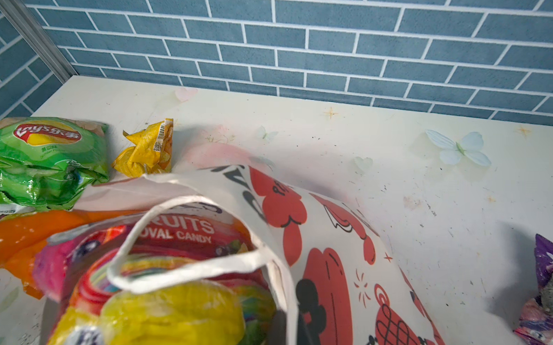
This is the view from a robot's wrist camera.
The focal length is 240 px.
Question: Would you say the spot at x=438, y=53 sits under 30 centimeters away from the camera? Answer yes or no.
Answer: no

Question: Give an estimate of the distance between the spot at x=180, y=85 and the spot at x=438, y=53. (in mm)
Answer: ~555 millimeters

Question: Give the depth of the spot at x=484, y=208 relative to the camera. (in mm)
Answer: ~365 millimeters

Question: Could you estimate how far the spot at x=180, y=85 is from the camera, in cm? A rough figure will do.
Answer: ~61 centimeters

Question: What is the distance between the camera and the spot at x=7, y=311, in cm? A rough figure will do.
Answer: ~32 centimeters

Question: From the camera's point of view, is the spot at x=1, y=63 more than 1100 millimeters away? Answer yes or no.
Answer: no

